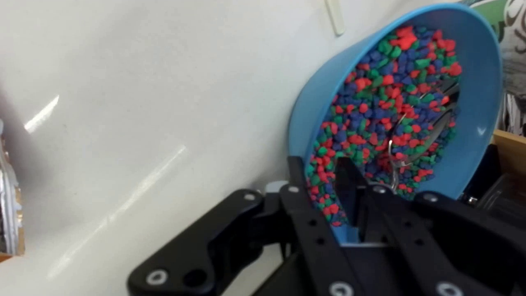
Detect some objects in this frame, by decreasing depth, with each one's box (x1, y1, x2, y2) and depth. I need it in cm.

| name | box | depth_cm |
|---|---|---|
| white plastic stick | [325, 0, 345, 36] | 21.2 |
| blue plastic bowl | [289, 3, 503, 243] | 20.0 |
| colorful gravel | [307, 26, 461, 226] | 19.9 |
| foil snack bag | [0, 120, 25, 261] | 13.0 |

